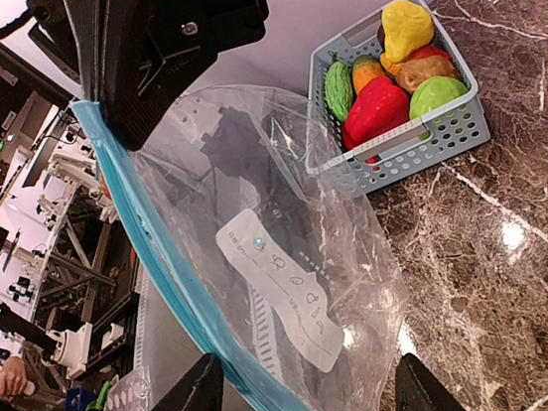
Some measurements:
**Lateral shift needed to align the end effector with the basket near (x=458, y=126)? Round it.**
right 0.15 m

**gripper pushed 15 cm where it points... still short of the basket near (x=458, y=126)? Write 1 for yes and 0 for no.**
1

